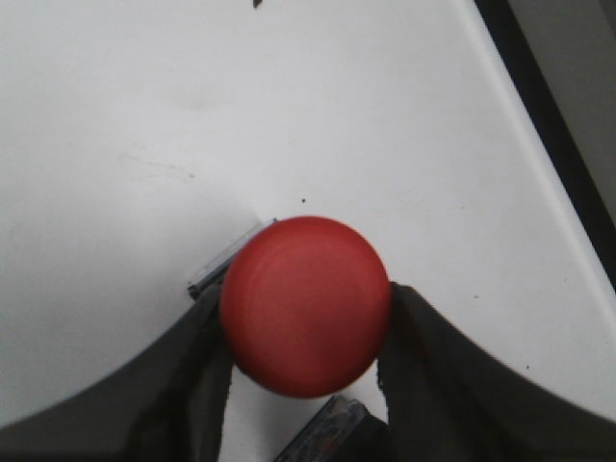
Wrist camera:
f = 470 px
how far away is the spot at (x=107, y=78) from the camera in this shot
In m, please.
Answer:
Estimated at 0.16 m.
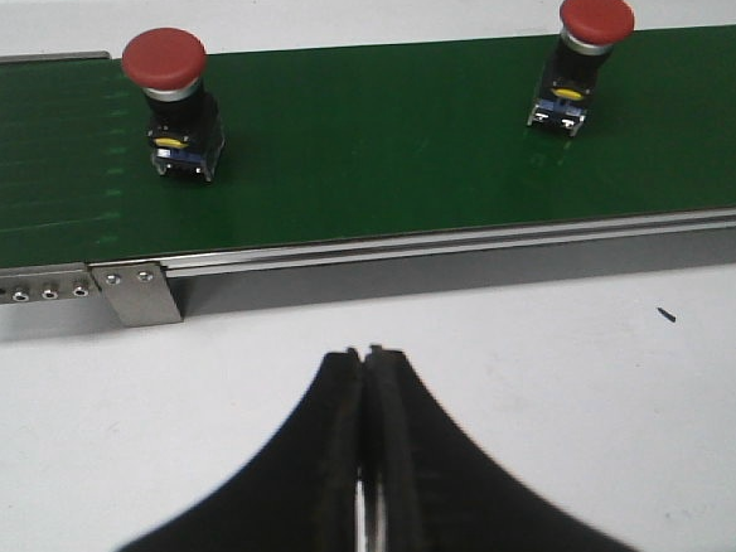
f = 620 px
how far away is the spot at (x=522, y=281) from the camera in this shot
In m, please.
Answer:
Estimated at 0.40 m.
